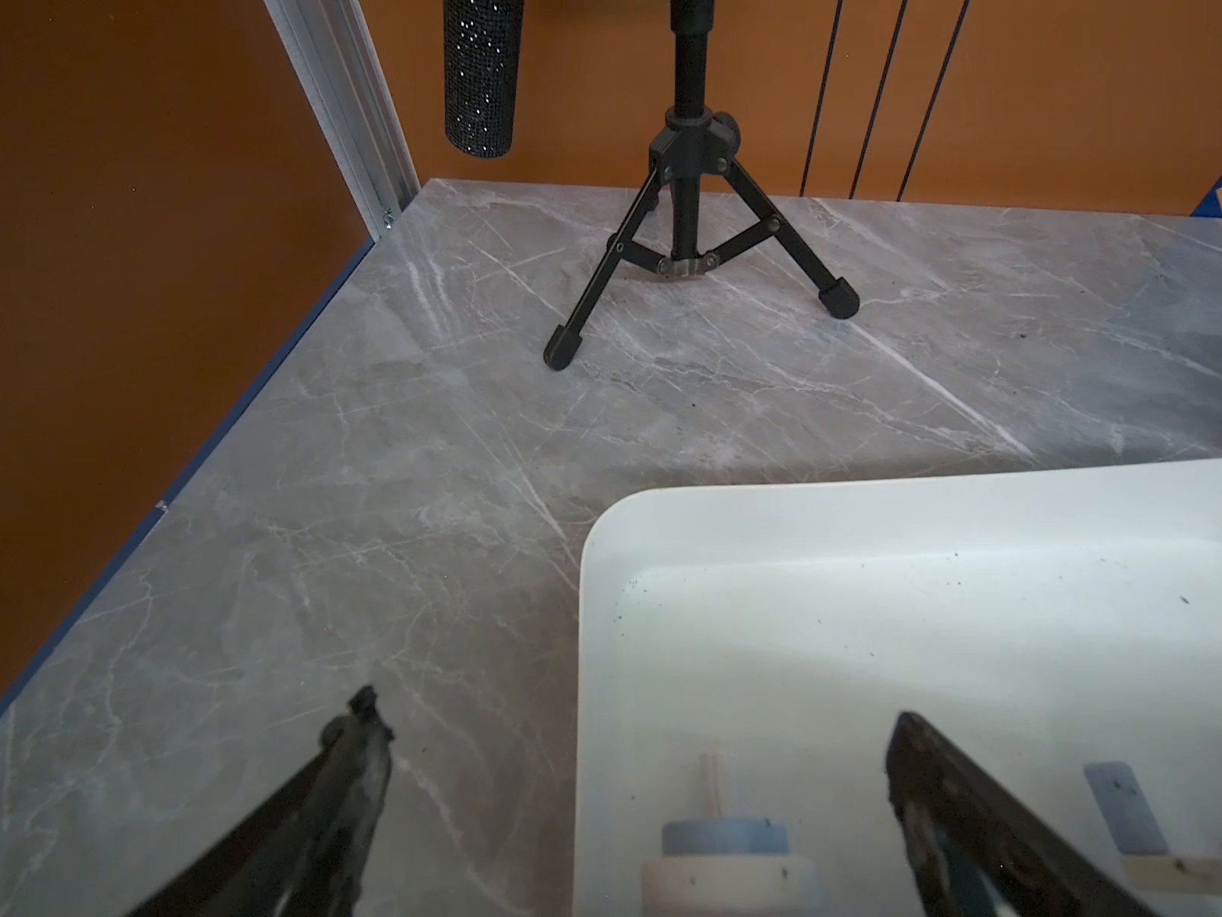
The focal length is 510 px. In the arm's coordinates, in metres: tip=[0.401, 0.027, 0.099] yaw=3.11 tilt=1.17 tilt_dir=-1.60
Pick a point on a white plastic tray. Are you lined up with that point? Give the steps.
White plastic tray: at (1149, 616)
Going straight down, the gripper lands at: (649, 810)
Offset right in the picture ~ 0.183 m
Offset up in the picture ~ 0.055 m
Picture right, in the arm's axes = (cos(yaw), sin(yaw)) = (cos(3.11), sin(3.11)) = (-1.000, 0.032)
Picture up, in the arm's axes = (-sin(yaw), cos(yaw)) = (-0.032, -1.000)
Move = offset right * picture right + offset up * picture up = 0.183 * (-1.000, 0.032) + 0.055 * (-0.032, -1.000) = (-0.185, -0.049) m
New position = tip + move = (0.401, 0.027) + (-0.185, -0.049) = (0.216, -0.022) m
Distance to move = sqrt((-0.185)**2 + (-0.049)**2) = 0.191 m
Lined up (within 0.02 m)? 0.191 >= 0.02, so no
